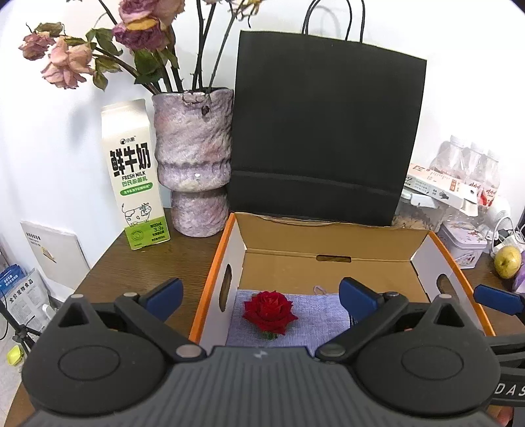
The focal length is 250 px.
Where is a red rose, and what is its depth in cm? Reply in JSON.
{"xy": [269, 309], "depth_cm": 25.5}
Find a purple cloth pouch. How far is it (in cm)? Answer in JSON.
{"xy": [312, 325], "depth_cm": 26.4}
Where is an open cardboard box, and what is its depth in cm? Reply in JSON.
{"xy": [328, 243], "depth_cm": 36.6}
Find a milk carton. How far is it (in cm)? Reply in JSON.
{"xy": [135, 174], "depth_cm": 31.7}
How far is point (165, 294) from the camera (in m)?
0.11
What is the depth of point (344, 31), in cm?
30.4
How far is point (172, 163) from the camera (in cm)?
32.5
